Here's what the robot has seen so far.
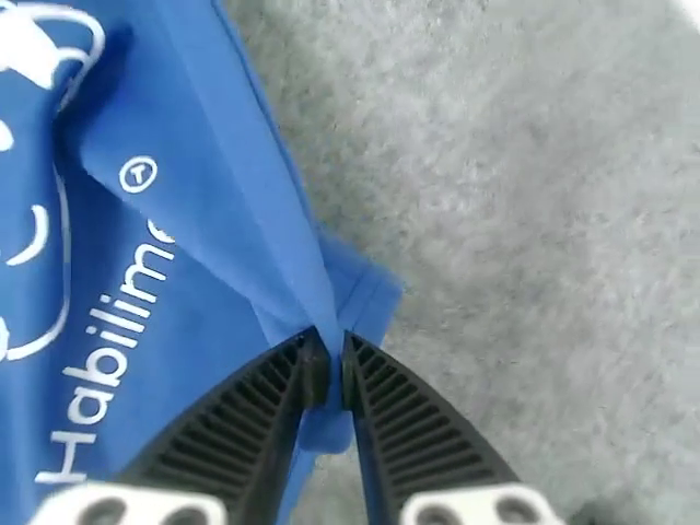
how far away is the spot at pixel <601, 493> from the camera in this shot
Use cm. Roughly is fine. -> ~24 cm
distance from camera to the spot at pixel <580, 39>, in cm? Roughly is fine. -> ~22 cm
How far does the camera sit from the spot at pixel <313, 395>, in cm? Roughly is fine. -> ~12 cm
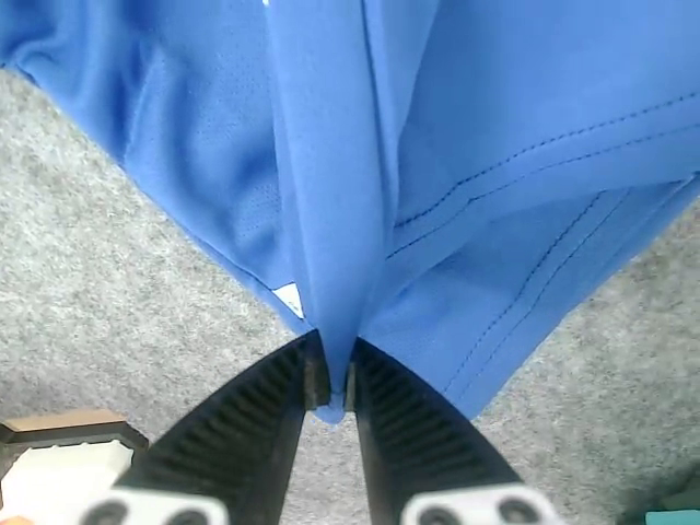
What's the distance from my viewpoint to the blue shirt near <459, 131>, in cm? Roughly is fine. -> ~14 cm
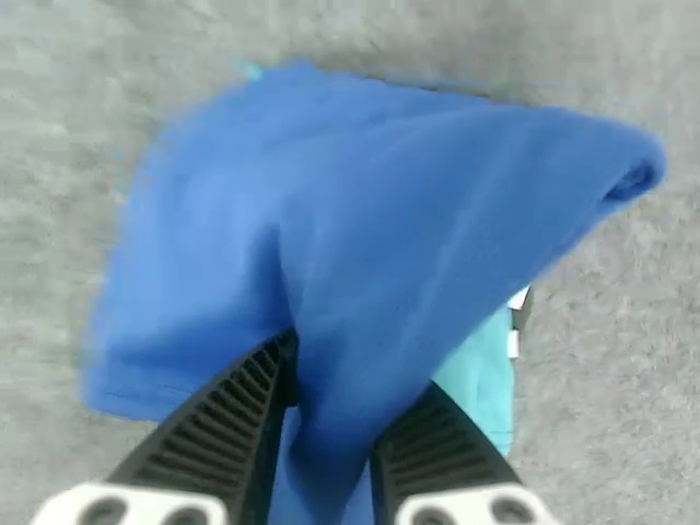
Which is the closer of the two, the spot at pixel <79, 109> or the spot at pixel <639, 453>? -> the spot at pixel <79, 109>
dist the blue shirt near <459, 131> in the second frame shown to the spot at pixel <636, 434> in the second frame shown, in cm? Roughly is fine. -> ~14 cm
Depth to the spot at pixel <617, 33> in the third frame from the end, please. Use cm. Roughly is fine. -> ~22 cm
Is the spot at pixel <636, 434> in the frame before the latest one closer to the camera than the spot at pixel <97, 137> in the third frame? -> yes
